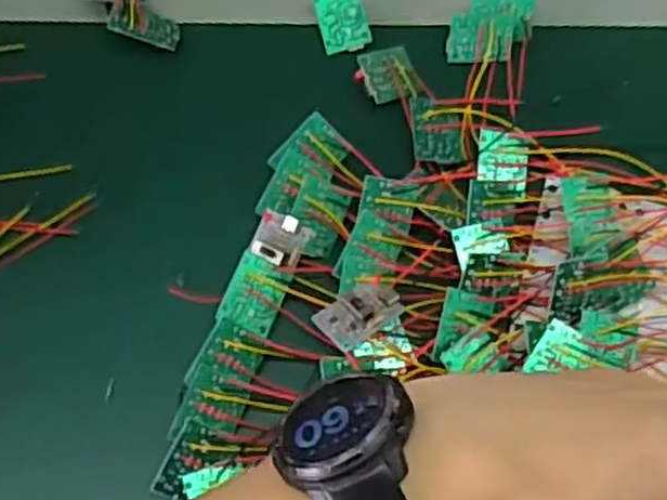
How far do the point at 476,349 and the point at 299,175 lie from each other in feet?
0.395

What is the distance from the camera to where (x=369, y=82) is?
42.5 cm

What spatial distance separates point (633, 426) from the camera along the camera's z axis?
0.271m

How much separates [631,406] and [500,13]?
25.0cm

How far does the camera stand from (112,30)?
0.442 meters

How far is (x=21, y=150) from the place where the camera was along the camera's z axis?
421mm

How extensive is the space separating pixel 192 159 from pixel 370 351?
14.1 centimetres

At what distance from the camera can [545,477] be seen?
260mm

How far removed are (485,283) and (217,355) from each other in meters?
0.127

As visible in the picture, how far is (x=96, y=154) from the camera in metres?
0.422

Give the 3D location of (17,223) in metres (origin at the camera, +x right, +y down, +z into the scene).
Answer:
(-0.154, -0.012, 0.408)

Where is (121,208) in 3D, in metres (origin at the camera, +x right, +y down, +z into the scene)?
(-0.105, -0.020, 0.412)

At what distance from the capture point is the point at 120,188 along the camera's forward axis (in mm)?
416

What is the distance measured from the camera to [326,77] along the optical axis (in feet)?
1.476

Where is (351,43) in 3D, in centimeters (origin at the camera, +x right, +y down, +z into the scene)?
(1.1, -11.3, 45.4)

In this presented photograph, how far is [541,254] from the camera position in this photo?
40.0 centimetres

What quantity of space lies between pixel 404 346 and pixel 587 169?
133 mm
